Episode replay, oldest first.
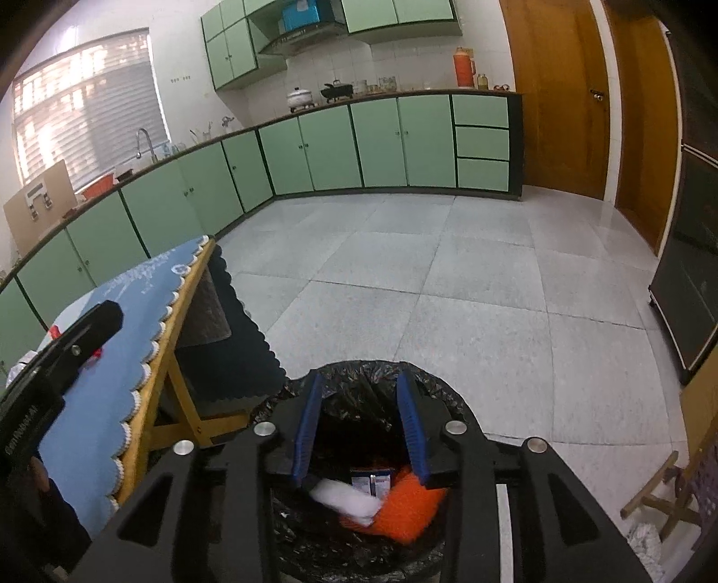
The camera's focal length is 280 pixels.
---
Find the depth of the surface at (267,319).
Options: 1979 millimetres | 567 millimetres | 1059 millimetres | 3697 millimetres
1059 millimetres
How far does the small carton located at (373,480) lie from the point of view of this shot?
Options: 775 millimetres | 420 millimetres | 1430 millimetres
420 millimetres
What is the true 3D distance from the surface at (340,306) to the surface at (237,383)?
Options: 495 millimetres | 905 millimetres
495 millimetres
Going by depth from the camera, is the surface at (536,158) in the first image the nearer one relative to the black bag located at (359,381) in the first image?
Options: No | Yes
No
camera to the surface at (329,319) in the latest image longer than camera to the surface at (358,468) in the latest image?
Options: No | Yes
Yes
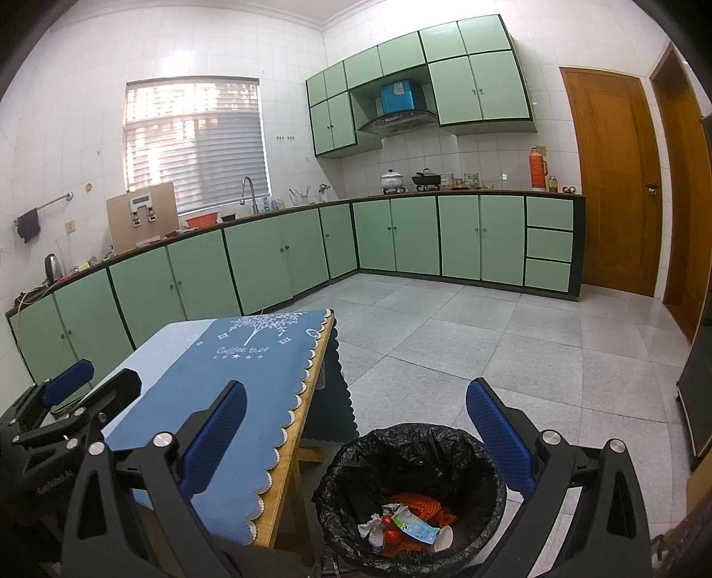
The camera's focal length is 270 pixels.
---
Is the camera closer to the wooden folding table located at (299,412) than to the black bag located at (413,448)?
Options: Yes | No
Yes
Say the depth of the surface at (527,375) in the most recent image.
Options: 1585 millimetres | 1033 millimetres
1033 millimetres
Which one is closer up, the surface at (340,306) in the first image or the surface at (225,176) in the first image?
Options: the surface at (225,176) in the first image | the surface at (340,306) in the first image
the surface at (340,306) in the first image
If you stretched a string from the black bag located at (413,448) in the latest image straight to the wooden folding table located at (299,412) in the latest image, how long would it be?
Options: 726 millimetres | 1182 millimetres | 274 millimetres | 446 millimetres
274 millimetres
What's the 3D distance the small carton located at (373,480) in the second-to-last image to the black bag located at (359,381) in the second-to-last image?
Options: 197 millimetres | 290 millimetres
197 millimetres
